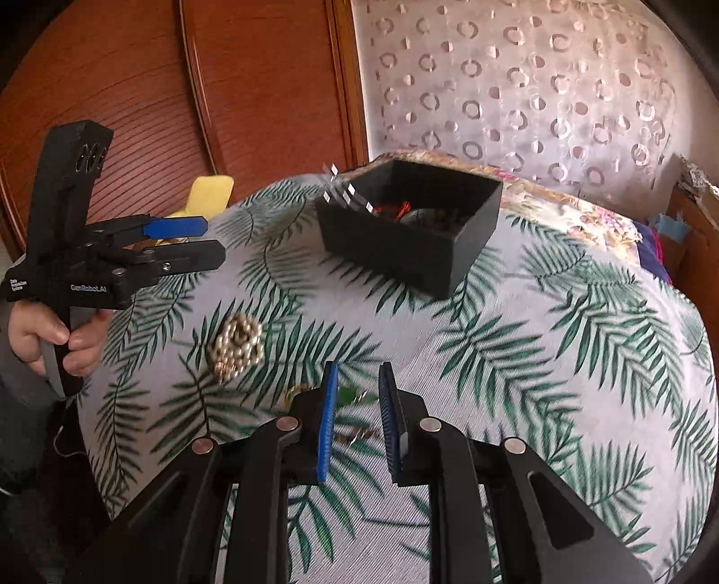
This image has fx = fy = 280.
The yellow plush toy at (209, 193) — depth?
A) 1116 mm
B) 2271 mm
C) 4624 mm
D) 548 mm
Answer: D
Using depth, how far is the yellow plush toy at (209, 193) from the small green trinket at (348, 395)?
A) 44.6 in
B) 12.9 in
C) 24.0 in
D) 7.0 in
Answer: C
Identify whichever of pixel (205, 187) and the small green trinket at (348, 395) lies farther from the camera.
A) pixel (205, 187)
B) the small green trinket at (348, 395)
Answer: A
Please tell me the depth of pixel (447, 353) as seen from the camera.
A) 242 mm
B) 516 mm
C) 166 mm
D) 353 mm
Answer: C
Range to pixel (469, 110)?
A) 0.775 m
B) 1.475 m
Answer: B
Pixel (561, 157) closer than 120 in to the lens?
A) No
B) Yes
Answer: B
